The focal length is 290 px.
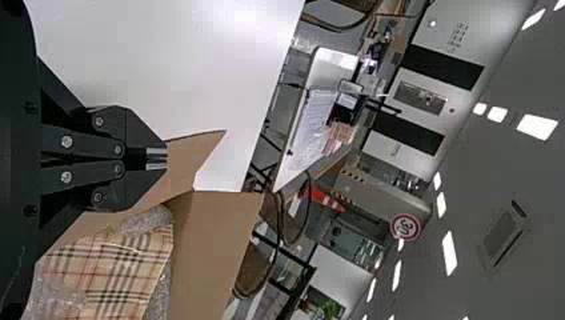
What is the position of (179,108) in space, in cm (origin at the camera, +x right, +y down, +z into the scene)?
(-13.0, -6.3, 36.2)

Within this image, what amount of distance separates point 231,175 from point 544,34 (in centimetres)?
807.8

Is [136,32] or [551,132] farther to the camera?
[551,132]

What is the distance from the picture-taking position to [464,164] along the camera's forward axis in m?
6.860

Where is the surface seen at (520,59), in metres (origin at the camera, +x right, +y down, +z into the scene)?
(5.508, -2.313, 6.622)

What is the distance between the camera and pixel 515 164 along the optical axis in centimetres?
425.0

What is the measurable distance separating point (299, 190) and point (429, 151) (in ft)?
21.718

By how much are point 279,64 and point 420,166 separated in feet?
34.522

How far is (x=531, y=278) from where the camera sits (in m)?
2.750

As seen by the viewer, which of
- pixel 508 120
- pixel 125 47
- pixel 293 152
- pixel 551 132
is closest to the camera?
pixel 125 47

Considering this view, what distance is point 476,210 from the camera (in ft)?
15.704

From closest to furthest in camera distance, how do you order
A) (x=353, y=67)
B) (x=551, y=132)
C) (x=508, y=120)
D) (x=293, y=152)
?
(x=293, y=152) < (x=353, y=67) < (x=551, y=132) < (x=508, y=120)

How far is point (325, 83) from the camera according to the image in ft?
3.843

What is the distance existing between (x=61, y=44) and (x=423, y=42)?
10.633m

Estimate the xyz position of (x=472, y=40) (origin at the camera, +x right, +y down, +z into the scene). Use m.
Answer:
(5.653, -3.532, 8.517)

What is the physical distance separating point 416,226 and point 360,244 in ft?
23.645

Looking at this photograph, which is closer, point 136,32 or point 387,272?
point 136,32

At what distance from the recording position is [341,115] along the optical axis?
1.527 metres

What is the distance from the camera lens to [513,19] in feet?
26.259

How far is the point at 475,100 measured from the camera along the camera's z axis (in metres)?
8.810

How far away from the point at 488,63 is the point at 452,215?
545.9cm

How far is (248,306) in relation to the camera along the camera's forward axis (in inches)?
194.88
